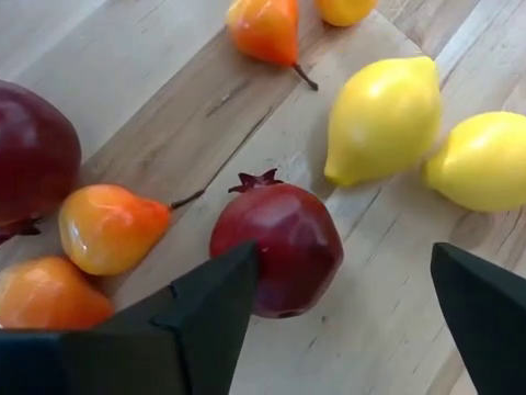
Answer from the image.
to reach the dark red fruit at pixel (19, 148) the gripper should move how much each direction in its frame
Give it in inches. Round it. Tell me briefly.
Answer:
Estimate: 4 in left, 1 in up and 0 in forward.
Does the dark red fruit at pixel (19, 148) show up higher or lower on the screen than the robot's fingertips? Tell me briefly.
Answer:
The dark red fruit at pixel (19, 148) is higher in the picture.
